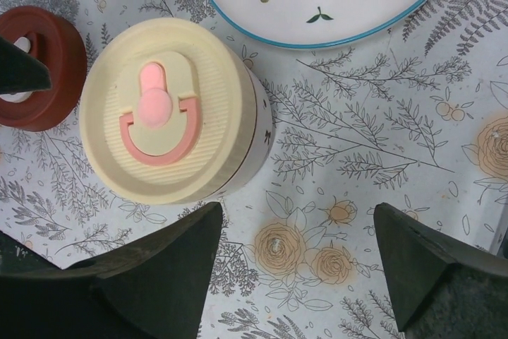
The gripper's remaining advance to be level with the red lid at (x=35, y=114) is 13 cm.
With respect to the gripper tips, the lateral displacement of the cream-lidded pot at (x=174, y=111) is 7 cm to the left.
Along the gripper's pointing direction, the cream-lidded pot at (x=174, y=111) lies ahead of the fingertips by 6 cm.
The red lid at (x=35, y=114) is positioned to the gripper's left.
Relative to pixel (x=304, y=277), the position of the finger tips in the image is higher.
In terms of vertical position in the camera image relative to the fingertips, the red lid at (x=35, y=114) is further up.
